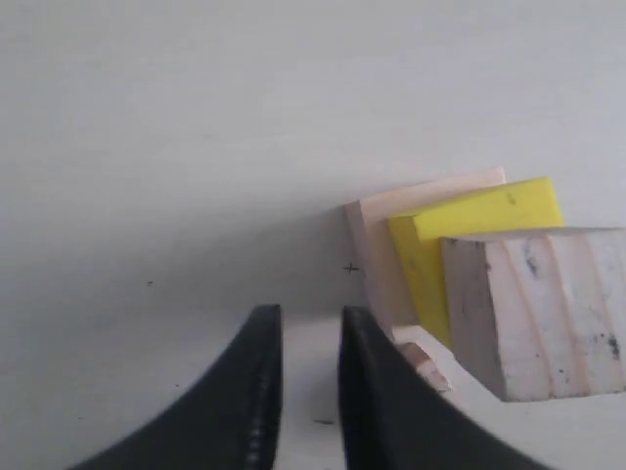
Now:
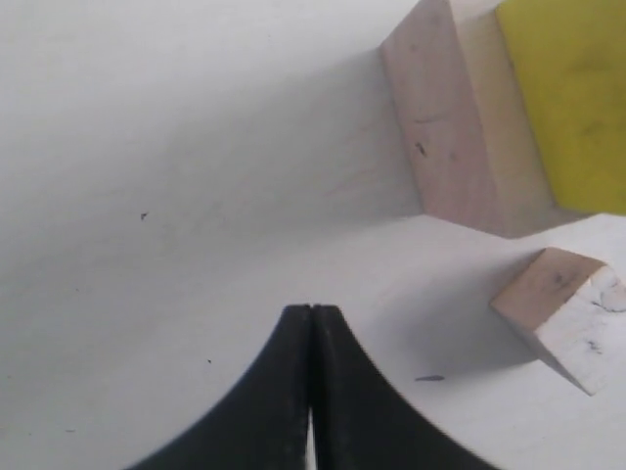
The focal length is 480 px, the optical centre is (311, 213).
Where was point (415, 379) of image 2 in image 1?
[313, 420]
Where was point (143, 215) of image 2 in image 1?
[149, 282]
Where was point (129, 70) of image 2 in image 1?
[156, 192]
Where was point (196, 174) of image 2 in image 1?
[185, 260]
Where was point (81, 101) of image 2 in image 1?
[124, 207]
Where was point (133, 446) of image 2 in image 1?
[114, 433]
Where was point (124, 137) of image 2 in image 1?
[146, 232]
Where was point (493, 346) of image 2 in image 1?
hidden
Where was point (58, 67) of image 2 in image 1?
[114, 185]
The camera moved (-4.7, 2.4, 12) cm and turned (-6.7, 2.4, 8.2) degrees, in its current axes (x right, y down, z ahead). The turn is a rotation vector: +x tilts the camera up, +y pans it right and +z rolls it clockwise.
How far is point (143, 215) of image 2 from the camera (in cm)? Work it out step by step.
Match in image 1: (149, 282)
Lens distortion: small
Corrected for the turn = (149, 282) rotated by (6.7, -2.4, -8.2) degrees = (136, 250)
Parallax in y = 250 - 215 = 35 px
Pixels from centre = 250 - 213 = 37 px
Depth = (focal length × move down - pixels from centre × move ahead) / parallax = (480 × 2.4 - 37 × 12) / 35 = (1152 - 444) / 35 = 708 / 35 = 20.2 cm
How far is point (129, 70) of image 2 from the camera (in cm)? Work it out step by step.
Match in image 1: (156, 192)
Lens distortion: small
Corrected for the turn = (156, 192) rotated by (6.7, -2.4, -8.2) degrees = (126, 159)
Parallax in y = 159 - 70 = 89 px
Pixels from centre = 159 - 213 = -54 px
Depth = (focal length × move down - pixels from centre × move ahead) / parallax = (480 × 2.4 - (-54) × 12) / 89 = (1152 - (-648)) / 89 = 1800 / 89 = 20.2 cm
